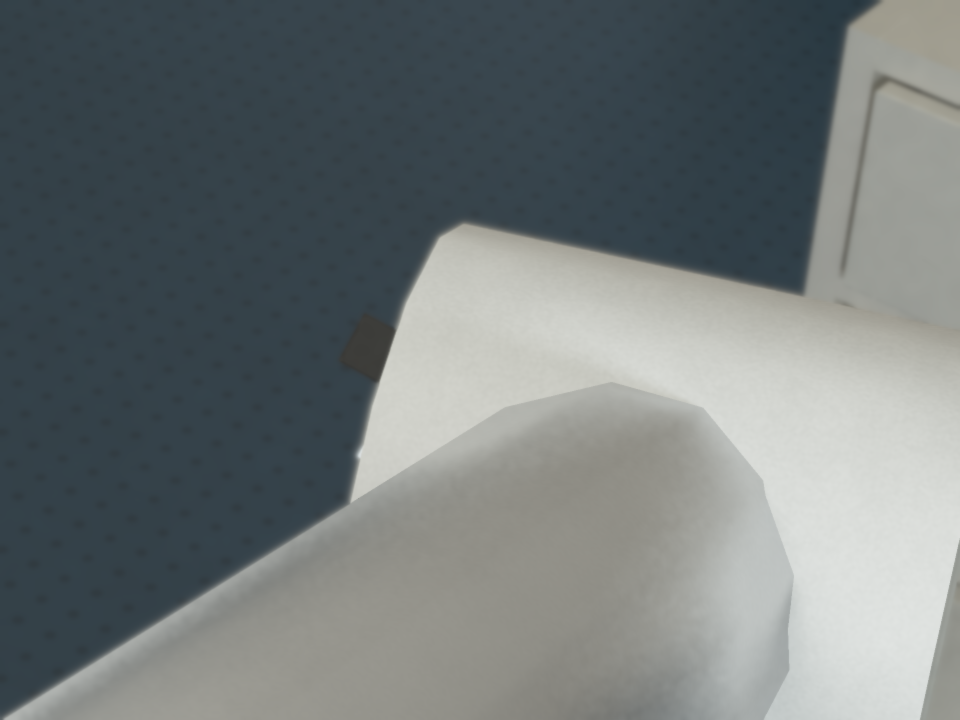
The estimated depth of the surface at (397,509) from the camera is 0.399 m.
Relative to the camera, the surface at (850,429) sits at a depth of 0.449 m.
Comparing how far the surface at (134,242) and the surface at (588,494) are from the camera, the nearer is the surface at (588,494).
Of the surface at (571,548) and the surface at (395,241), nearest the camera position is the surface at (571,548).
